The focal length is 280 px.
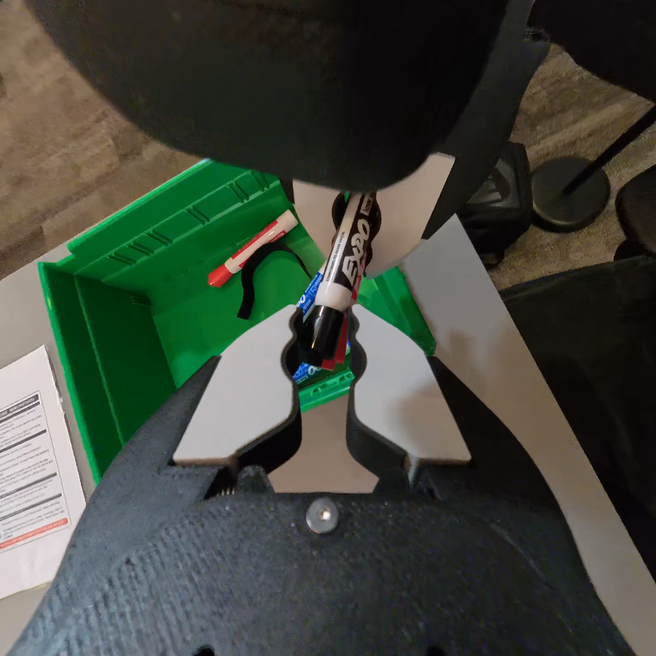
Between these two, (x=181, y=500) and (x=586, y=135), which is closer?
(x=181, y=500)

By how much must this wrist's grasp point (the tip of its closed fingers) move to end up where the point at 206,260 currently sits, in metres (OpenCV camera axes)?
(-0.144, -0.072, 0.187)

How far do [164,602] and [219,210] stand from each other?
29.1 cm

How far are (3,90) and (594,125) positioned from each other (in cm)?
270.1

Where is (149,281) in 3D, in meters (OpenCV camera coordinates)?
(-0.210, -0.055, 0.324)

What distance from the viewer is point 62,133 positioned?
1346mm

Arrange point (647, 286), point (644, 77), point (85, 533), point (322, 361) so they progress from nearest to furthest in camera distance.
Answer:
point (85, 533) < point (322, 361) < point (644, 77) < point (647, 286)

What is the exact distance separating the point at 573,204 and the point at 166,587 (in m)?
1.208

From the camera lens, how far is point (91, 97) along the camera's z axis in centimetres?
132.8

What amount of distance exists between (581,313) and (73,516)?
2.182 feet

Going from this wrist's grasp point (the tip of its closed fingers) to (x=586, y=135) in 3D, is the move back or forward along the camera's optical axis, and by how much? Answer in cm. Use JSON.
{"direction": "forward", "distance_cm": 75.3}

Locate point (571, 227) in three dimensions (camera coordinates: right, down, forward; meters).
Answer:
(0.762, -0.314, 0.862)

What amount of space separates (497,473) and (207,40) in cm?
8.3

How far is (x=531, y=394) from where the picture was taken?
25.5cm

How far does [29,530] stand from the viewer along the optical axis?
35.3 cm

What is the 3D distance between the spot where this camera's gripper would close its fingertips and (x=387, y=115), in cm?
11.6

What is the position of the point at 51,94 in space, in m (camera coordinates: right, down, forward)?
(-1.388, -1.174, 1.382)

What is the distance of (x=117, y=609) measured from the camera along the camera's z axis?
4.0 cm

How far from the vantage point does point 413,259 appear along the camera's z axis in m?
0.286

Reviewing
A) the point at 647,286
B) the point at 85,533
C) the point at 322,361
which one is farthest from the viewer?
the point at 647,286

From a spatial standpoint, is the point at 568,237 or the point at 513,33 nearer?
the point at 513,33

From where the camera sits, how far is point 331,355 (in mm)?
127

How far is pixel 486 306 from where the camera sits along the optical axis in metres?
0.268

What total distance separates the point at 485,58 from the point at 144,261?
338 millimetres

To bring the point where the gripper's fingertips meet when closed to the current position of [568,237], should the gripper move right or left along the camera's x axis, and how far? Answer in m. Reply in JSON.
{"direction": "right", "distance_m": 0.776}

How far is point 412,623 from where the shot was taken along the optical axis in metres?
0.039

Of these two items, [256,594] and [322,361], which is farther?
[322,361]
